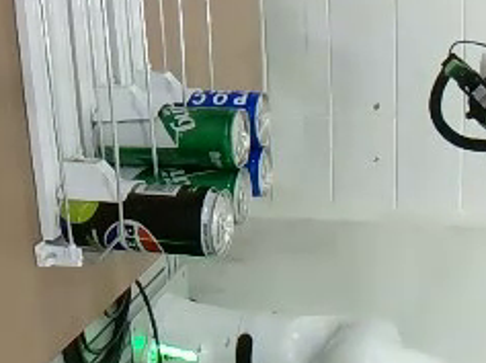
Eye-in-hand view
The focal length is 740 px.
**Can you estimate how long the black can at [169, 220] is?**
13.8 centimeters

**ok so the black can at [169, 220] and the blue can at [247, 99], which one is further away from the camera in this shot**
the blue can

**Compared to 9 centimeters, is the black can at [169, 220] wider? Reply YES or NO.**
NO

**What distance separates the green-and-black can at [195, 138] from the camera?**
62.3 centimeters

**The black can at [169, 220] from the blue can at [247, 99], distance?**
17.4 centimeters

